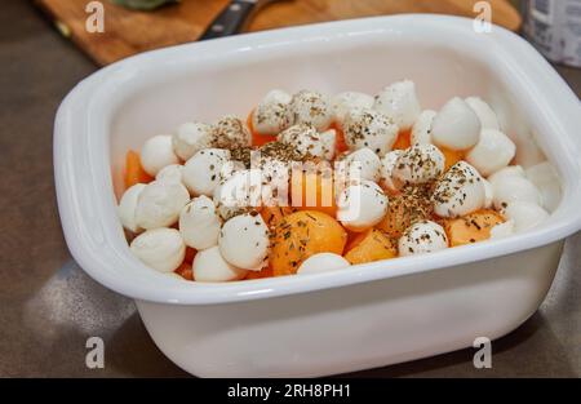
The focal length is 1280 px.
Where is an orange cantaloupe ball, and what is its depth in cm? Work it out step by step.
Position in the image: (304, 240)
Endpoints: (270, 256), (338, 223)
Size in the image = sqrt((338 - 270)**2 + (256 - 223)**2) = 76 px
Real size ~ 2.9 cm
Distance = focal length * real size / size in the image = 1280 * 2.9 / 76 = 48.8 cm
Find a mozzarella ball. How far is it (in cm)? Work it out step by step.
Position in the image: (310, 141)
Endpoints: (279, 133), (333, 147)
Size in the image = sqrt((333 - 279)**2 + (147 - 133)**2) = 56 px
Real size ~ 2.4 cm
Distance = focal length * real size / size in the image = 1280 * 2.4 / 56 = 54.9 cm
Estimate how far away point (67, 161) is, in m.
0.513
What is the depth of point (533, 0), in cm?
68.2
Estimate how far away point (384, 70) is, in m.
0.611
